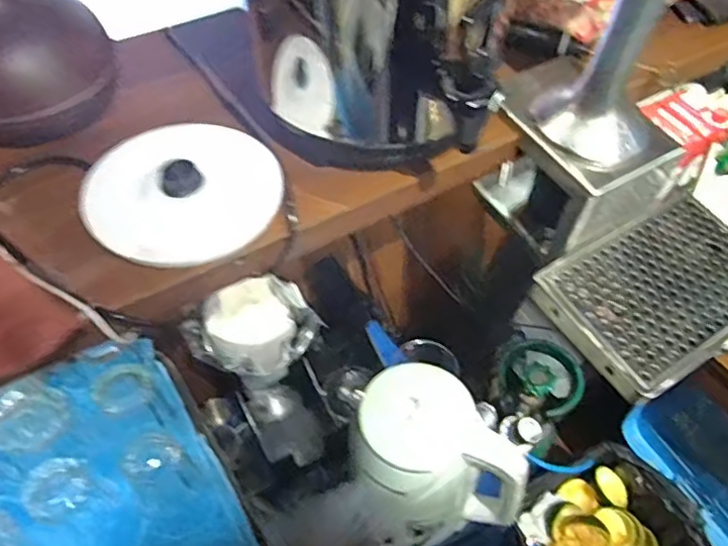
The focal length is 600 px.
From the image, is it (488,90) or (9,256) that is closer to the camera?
(488,90)

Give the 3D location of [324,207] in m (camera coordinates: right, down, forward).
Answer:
(-0.035, -0.059, 0.539)

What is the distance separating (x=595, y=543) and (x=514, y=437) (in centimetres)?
37.6

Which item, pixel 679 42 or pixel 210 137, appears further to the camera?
pixel 679 42

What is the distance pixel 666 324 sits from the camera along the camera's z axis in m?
0.571

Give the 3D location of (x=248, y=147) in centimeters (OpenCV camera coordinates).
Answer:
(-10.4, -11.4, 55.4)

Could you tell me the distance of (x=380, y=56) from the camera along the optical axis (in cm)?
51.5

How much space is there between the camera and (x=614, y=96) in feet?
1.779

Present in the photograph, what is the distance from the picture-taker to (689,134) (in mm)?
826

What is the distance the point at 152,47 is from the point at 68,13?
0.521ft

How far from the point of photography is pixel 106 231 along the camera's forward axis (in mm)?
492

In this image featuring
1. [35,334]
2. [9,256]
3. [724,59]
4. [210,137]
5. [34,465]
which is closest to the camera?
[35,334]

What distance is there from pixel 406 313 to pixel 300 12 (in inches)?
29.11

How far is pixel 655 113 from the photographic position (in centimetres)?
85.1

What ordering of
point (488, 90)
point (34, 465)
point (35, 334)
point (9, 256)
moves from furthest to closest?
point (34, 465) > point (9, 256) > point (488, 90) > point (35, 334)

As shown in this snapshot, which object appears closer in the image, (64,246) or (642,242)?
(64,246)

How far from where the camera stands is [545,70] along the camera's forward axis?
0.677 meters

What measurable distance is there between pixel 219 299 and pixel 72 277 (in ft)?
1.093

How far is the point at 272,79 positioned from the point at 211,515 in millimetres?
485

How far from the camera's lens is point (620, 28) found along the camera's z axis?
506mm

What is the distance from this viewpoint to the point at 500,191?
0.724 meters

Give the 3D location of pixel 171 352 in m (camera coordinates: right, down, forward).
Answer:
(-0.292, 0.122, 0.918)

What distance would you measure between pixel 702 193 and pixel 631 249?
30.4cm
